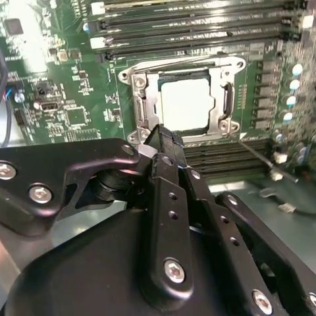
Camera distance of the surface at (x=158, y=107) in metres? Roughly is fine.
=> 0.22
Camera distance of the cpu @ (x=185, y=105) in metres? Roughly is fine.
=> 0.22
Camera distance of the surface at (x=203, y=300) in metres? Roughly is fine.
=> 0.07
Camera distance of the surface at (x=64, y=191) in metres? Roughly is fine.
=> 0.08
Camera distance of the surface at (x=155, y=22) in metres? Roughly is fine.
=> 0.19
